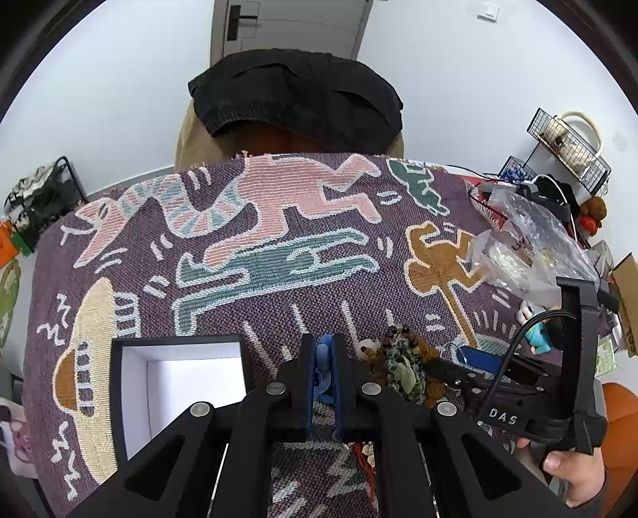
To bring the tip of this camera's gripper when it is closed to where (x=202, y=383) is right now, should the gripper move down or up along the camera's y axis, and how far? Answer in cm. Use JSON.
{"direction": "down", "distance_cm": 5.5}

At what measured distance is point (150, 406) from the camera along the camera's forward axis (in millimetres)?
151

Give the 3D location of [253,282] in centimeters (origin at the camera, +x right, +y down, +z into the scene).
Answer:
(-6.7, 0.6, 23.7)

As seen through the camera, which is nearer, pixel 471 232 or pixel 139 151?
pixel 471 232

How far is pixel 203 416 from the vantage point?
6.2 centimetres

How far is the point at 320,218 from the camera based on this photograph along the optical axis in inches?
11.88

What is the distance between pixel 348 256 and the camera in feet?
0.901

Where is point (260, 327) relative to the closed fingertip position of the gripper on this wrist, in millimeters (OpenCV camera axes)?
(-54, 11, 83)

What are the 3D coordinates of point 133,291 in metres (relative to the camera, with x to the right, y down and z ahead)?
(-0.197, 0.016, 0.203)

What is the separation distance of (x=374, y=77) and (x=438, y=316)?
539 mm

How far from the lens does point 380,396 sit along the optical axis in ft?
0.234

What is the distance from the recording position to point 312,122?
442mm

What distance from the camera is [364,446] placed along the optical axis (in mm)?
164

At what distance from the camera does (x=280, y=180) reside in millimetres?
305

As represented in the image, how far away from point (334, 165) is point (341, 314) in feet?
0.704

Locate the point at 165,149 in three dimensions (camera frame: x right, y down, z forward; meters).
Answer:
(-0.988, -0.811, 1.169)

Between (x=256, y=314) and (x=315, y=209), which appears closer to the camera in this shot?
(x=256, y=314)

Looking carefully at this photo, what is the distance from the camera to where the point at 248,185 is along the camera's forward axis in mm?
292

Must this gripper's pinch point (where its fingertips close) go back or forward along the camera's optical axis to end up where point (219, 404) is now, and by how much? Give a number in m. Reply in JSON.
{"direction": "forward", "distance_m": 0.038}

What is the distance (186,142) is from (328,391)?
0.496 meters

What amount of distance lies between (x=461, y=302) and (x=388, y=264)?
0.107 m

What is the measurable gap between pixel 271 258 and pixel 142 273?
14.9 centimetres

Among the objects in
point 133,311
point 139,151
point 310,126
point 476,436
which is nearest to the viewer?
point 476,436

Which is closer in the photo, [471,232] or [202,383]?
[202,383]

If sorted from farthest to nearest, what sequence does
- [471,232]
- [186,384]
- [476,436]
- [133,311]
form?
[471,232]
[133,311]
[186,384]
[476,436]

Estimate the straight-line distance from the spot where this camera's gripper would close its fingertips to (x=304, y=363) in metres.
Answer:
0.039

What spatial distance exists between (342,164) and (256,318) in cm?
24.7
